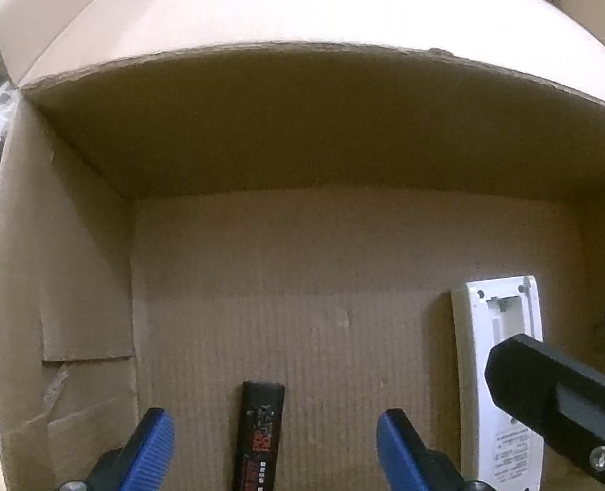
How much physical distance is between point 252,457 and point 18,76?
0.179 m

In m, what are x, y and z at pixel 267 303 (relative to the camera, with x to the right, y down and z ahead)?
(-0.017, 0.028, 0.181)

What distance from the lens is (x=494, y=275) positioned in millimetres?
194

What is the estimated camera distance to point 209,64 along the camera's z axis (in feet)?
0.317

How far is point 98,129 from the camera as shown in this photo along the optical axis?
115 millimetres

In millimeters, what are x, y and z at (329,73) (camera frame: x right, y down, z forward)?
(8, -51, 105)

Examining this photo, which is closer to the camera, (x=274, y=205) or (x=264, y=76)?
(x=264, y=76)

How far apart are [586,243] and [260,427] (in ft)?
0.748

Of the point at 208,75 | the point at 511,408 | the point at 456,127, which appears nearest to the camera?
the point at 511,408

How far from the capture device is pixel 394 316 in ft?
0.606

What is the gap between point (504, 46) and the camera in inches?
4.43

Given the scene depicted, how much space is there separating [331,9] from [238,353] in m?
0.150

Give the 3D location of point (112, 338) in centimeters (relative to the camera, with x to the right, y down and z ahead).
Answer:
(-8.2, 3.8, 14.9)

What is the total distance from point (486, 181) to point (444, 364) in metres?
0.098

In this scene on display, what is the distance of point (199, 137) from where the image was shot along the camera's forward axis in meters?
0.134

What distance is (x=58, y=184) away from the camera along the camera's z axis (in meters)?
0.112

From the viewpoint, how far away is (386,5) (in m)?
0.119

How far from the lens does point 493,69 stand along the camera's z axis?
101mm

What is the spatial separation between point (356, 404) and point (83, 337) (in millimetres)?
126

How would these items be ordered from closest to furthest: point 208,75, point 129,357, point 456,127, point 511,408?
1. point 511,408
2. point 208,75
3. point 456,127
4. point 129,357

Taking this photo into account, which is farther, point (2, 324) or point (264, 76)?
point (264, 76)

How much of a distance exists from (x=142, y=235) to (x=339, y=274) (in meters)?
0.101

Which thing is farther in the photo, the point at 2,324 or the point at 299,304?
the point at 299,304
